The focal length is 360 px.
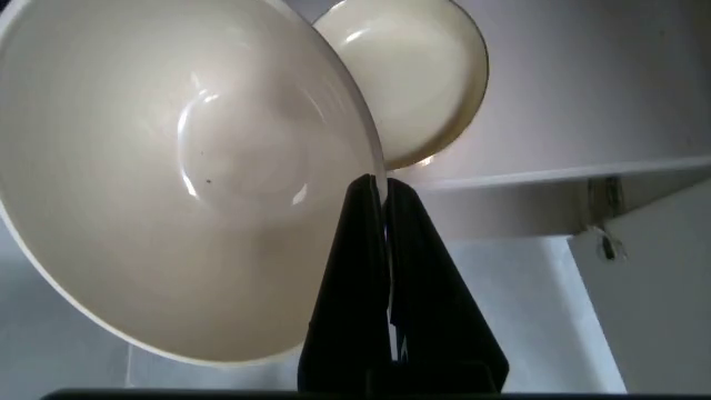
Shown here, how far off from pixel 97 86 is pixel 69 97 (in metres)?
0.01

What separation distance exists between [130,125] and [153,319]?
95 mm

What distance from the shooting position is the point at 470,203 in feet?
1.53

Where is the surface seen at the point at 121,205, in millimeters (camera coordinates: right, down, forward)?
(-116, 2, 181)

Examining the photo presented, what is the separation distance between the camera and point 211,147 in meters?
0.20

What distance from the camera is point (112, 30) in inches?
5.96

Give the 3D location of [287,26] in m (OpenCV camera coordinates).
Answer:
(-0.025, -0.065, 0.135)

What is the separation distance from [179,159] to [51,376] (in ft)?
2.12

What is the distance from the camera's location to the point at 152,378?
0.71 meters

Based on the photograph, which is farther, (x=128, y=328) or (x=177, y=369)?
(x=177, y=369)

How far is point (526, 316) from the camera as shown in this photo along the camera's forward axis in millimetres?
536

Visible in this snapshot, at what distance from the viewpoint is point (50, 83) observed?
0.15 m

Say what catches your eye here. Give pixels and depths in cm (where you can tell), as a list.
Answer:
- cream bowl (190, 167): 19.8 cm
- shelf (522, 177)

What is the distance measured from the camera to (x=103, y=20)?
14.7cm

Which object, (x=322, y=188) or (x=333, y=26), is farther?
(x=333, y=26)

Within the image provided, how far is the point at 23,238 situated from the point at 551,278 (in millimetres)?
585

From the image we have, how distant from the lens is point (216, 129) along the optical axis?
0.636ft

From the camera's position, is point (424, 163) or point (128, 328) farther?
point (424, 163)
